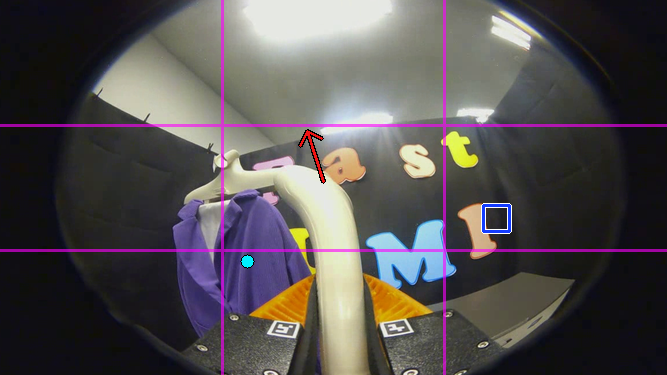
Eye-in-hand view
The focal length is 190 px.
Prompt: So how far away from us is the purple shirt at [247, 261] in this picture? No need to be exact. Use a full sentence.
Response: Seen from the camera, the purple shirt at [247, 261] lies at a depth of 29 cm.

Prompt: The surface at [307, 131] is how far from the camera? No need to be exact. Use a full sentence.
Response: Relative to the camera, the surface at [307, 131] sits at a depth of 296 cm.

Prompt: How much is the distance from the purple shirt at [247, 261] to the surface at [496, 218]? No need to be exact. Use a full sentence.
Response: Measured in 3D, the distance from the purple shirt at [247, 261] to the surface at [496, 218] is 100 cm.

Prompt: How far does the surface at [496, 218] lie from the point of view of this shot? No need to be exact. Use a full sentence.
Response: The scene depth at the surface at [496, 218] is 64 cm.

